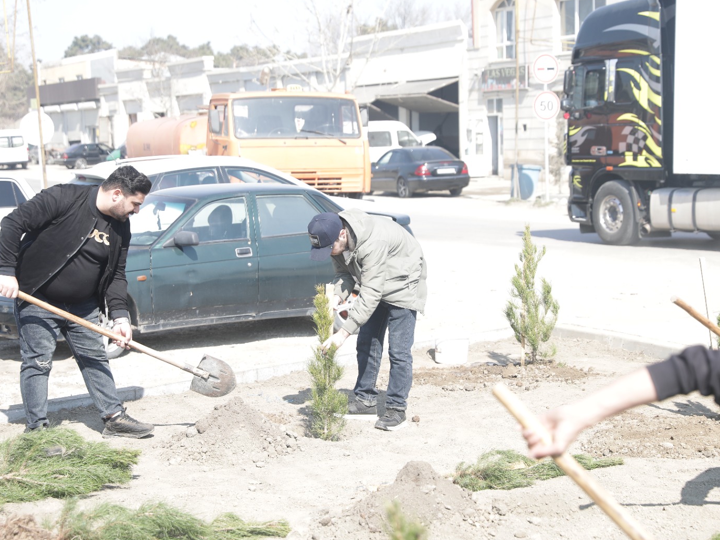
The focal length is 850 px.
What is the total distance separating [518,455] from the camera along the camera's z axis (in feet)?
16.1

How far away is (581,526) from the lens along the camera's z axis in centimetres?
412

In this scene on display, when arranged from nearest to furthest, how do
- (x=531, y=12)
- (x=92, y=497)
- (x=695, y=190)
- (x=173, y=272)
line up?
(x=92, y=497), (x=173, y=272), (x=695, y=190), (x=531, y=12)

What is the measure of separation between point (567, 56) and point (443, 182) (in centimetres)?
930

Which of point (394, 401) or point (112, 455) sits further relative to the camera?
point (394, 401)

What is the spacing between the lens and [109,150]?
49.3 m

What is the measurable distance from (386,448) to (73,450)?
1.98 meters

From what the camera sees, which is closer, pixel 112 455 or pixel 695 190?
pixel 112 455

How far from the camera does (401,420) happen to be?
605cm

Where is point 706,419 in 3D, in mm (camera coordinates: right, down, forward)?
(2279, 983, 5659)

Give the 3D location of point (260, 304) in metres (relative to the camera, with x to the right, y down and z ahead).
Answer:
(-1.00, 0.35, 8.49)

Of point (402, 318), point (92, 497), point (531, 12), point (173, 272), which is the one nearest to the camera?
point (92, 497)

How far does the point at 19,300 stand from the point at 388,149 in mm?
25646

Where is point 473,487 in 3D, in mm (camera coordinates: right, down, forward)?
(603, 1155, 4546)

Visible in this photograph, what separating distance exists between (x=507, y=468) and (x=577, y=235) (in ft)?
44.8

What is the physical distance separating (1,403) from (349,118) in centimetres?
1196

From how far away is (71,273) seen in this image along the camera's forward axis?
554 centimetres

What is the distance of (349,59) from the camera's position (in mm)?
36582

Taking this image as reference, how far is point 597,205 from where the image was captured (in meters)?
16.0

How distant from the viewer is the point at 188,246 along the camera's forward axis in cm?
819

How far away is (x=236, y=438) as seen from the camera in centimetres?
546

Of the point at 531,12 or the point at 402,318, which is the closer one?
the point at 402,318

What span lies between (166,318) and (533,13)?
2905 cm
